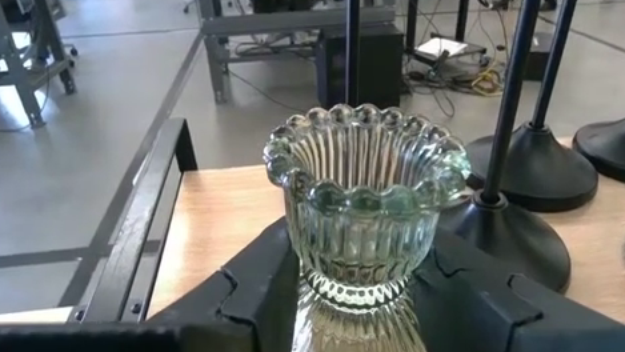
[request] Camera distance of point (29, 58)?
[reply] 2.69 m, roughly.
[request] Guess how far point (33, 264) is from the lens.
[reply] 1.61 m from the camera.
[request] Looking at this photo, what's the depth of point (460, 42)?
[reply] The camera is 3.27 m from point (460, 42).
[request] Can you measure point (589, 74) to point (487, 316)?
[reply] The distance is about 3.51 m.
